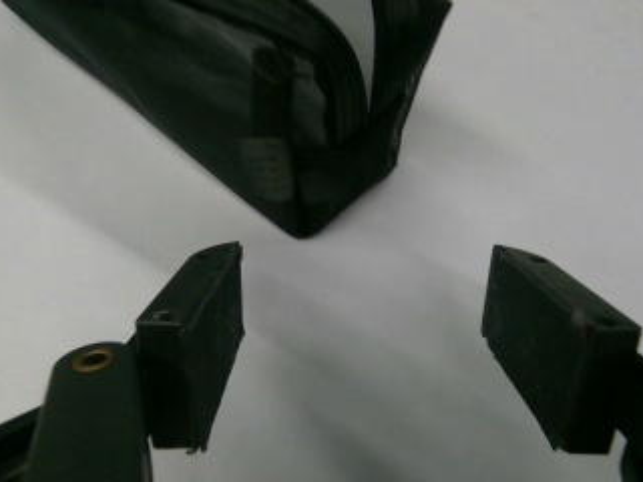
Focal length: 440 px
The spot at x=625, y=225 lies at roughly 5.9 in from the camera.
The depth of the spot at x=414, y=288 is 5.4 in.
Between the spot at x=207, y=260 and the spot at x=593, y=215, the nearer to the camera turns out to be the spot at x=207, y=260.
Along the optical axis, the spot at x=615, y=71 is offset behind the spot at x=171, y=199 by 1.4 in.
